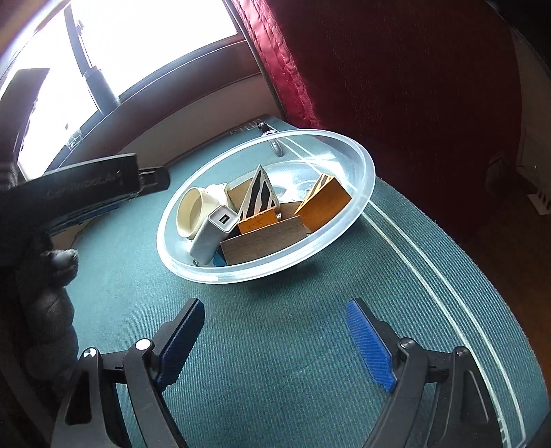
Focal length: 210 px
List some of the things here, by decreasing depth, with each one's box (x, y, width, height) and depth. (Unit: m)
1. clear plastic bowl: [157, 130, 218, 154]; 0.269 m
2. brown wooden block: [227, 178, 25, 32]; 0.208 m
3. cream plastic ring: [176, 187, 44, 53]; 0.198 m
4. brown wooden block: [280, 201, 22, 19]; 0.174 m
5. brown wooden block: [238, 207, 40, 27]; 0.161 m
6. brown wooden block: [295, 176, 56, 56]; 0.153 m
7. white USB charger: [189, 205, 50, 61]; 0.150 m
8. brown wooden block: [221, 216, 85, 49]; 0.145 m

